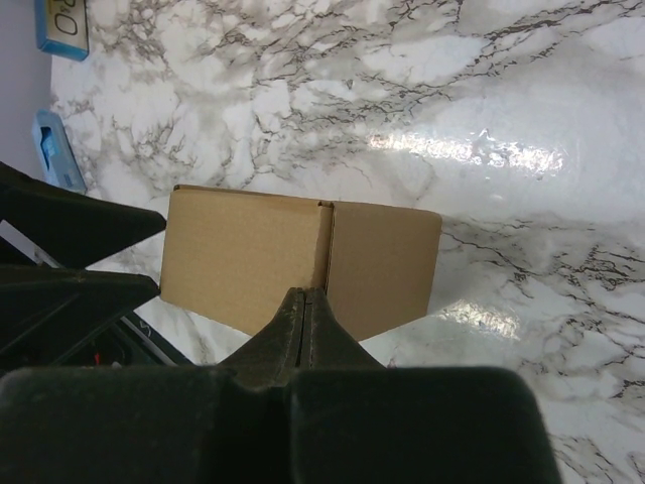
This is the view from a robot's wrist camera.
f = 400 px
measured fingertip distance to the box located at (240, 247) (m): 0.04
